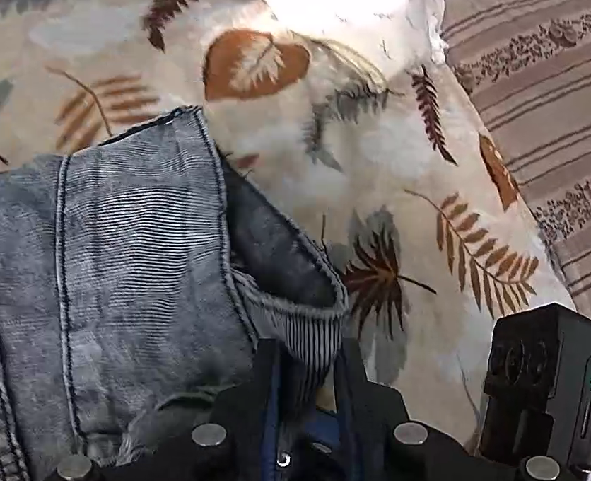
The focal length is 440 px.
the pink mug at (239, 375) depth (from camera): Not in this picture.
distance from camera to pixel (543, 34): 562 mm.
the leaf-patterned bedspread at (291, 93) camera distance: 430 mm.
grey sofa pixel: Not found.
